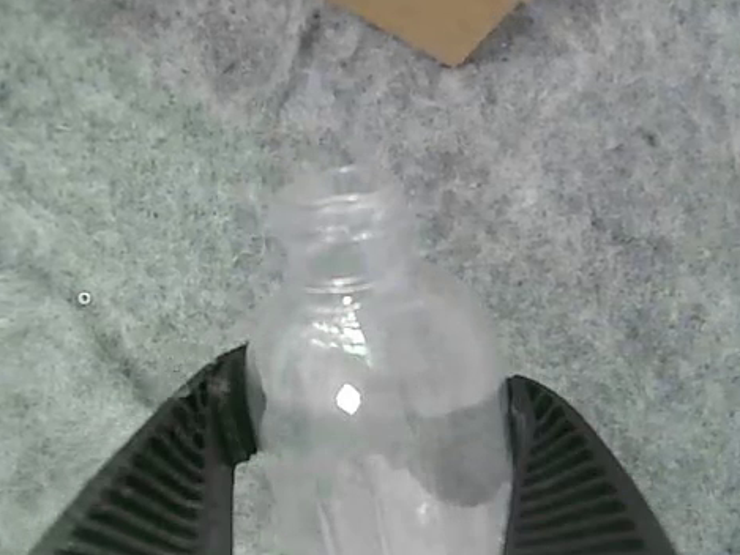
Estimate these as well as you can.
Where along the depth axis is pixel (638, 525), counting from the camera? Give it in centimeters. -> 9.0
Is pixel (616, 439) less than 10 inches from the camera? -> Yes.
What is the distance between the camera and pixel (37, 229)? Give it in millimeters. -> 163
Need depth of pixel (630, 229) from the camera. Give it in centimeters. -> 18.4
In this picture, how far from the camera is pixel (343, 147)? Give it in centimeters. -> 17.4
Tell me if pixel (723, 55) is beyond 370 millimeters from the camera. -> No.
